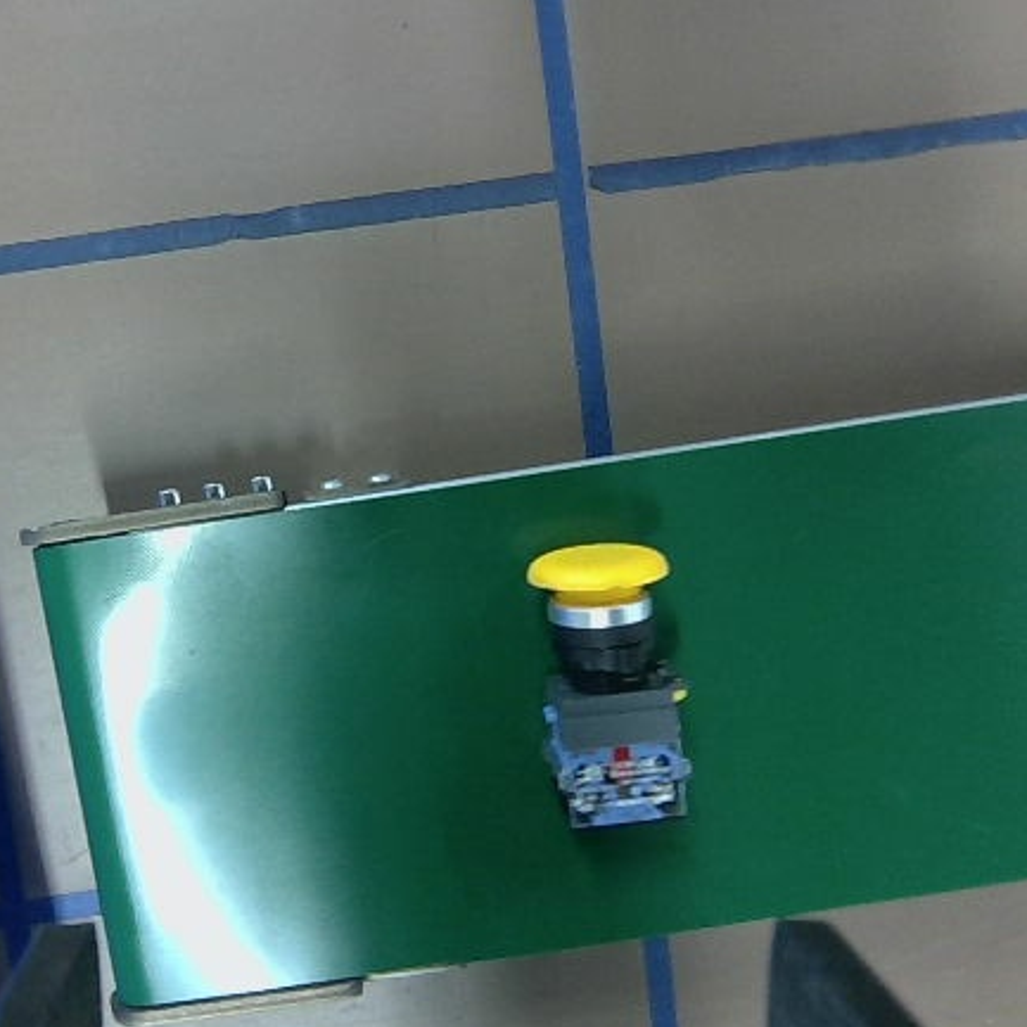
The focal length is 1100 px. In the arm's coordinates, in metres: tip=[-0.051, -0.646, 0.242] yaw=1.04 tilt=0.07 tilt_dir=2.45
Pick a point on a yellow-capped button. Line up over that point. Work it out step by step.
Yellow-capped button: at (608, 570)
Going straight down, the gripper lands at: (399, 709)
Gap right in the picture ≈ 0.062 m
Gap up in the picture ≈ 0.043 m
Picture right, in the arm's axes = (cos(yaw), sin(yaw)) = (cos(1.04), sin(1.04)) = (0.506, 0.862)
Picture up, in the arm's axes = (-sin(yaw), cos(yaw)) = (-0.862, 0.506)
Move = gap right × picture right + gap up × picture up = 0.062 × (0.506, 0.862) + 0.043 × (-0.862, 0.506) = (-0.006, 0.075) m
Goal = tip + move = (-0.051, -0.646) + (-0.006, 0.075) = (-0.057, -0.571) m
Length of the move = √((-0.006)² + 0.075²) = 0.075 m
Lined up before moving (within 0.02 m)? 0.075 ≥ 0.02, so no
